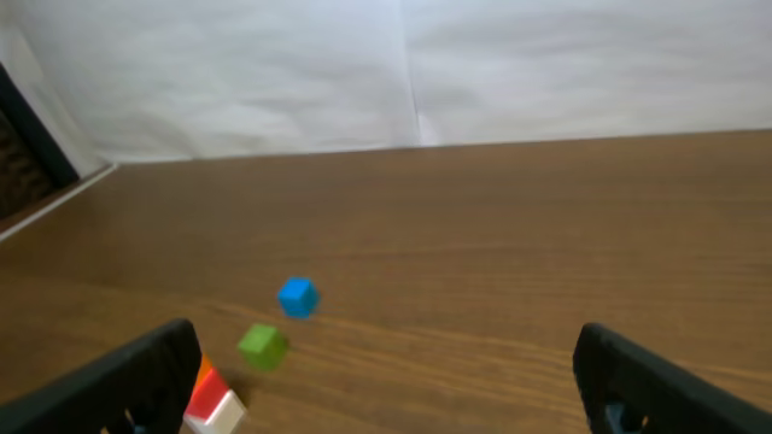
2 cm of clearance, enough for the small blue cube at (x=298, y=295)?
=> no
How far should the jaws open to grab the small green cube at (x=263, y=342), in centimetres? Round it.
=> about 4 cm
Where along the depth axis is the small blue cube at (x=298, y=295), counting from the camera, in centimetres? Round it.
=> about 38 cm
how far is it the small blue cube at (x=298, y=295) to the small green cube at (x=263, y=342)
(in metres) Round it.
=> about 0.06 m
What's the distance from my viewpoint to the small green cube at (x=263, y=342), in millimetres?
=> about 334 mm
